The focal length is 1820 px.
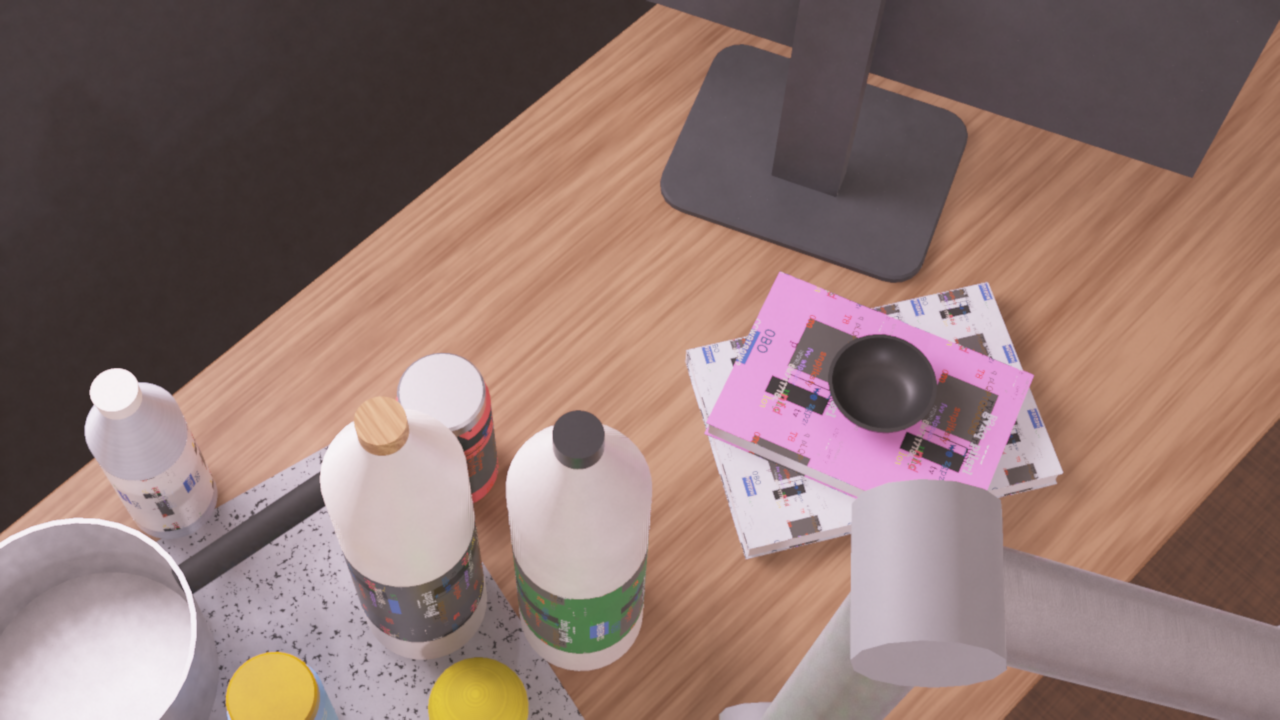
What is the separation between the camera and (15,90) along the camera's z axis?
1.31 metres

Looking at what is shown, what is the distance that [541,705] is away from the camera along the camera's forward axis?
1275 millimetres

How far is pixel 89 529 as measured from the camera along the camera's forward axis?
4.057 feet

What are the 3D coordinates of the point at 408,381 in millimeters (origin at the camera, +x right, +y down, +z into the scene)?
(-157, 15, 1233)

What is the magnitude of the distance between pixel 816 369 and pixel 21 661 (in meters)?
0.60

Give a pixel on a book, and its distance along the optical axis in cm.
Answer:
(810, 428), 133.0 cm

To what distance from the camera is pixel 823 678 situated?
0.86 metres

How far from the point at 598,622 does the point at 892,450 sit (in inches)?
10.57

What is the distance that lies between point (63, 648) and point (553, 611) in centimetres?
36.6

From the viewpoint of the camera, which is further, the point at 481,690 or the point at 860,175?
the point at 860,175

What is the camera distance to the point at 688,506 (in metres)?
1.34

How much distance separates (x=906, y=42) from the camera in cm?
129.9

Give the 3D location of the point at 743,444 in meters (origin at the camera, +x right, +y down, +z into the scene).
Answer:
(0.076, 0.062, 1.338)

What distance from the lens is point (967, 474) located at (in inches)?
51.84

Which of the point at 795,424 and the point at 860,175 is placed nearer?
the point at 795,424

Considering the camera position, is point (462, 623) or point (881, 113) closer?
point (462, 623)

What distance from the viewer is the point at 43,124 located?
136.4cm

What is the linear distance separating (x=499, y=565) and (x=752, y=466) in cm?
19.8
